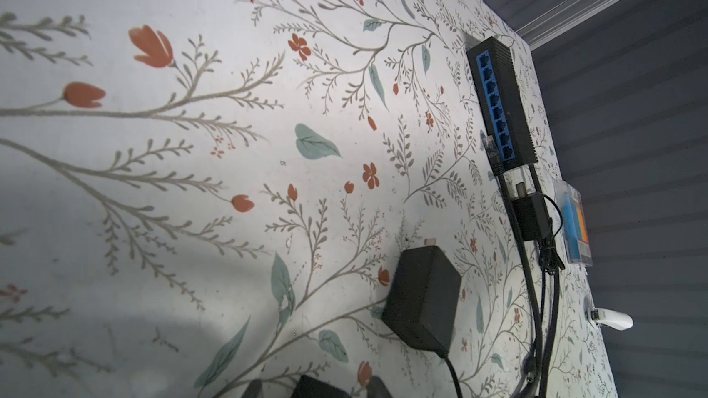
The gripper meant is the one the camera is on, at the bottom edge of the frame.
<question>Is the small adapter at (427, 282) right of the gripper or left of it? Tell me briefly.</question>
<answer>For the small adapter at (427, 282), it's right.</answer>
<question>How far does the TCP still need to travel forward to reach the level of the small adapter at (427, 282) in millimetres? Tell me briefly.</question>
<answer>I'd say 68mm.</answer>
